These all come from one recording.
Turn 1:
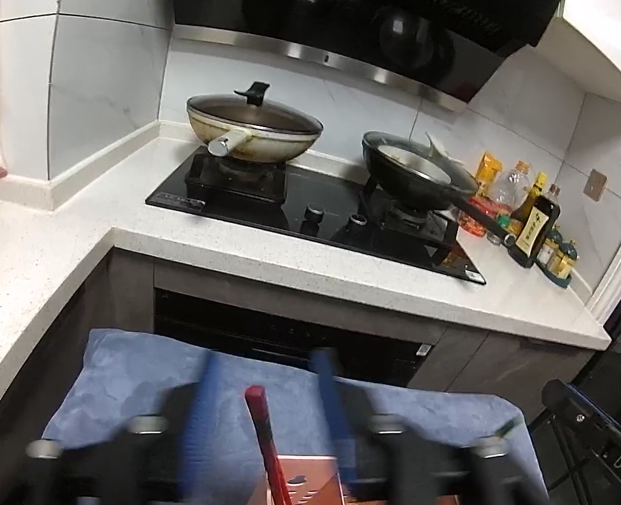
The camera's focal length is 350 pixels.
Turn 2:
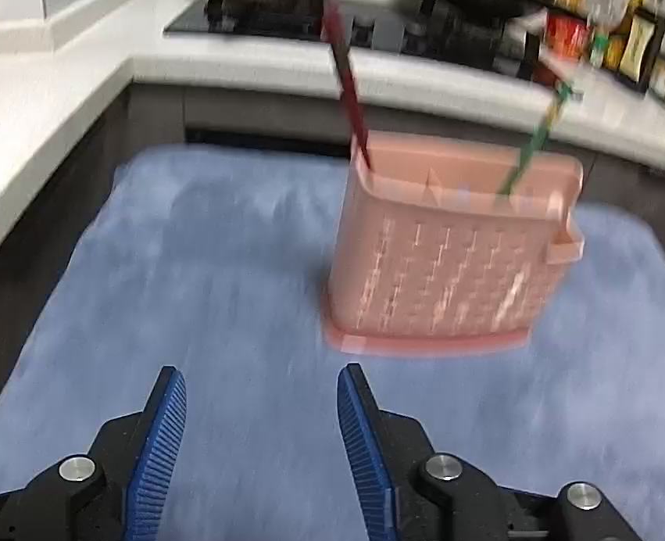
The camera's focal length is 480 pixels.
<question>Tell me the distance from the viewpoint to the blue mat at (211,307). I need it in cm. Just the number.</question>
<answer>37.3</answer>
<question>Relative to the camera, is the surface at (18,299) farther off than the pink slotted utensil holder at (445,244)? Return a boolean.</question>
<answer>True</answer>
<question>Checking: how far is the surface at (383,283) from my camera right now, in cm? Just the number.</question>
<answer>32.4</answer>
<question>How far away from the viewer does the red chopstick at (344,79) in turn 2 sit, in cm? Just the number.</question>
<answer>26.6</answer>
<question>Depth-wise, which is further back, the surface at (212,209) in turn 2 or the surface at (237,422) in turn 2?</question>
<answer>surface at (212,209) in turn 2</answer>
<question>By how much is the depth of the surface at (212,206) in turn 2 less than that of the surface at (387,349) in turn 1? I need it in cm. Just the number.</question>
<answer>25.2</answer>
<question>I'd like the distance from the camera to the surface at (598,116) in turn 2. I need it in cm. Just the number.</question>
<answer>73.6</answer>
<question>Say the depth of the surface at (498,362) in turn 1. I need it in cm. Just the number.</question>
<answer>75.8</answer>
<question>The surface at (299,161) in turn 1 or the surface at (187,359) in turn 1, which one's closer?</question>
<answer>surface at (187,359) in turn 1</answer>
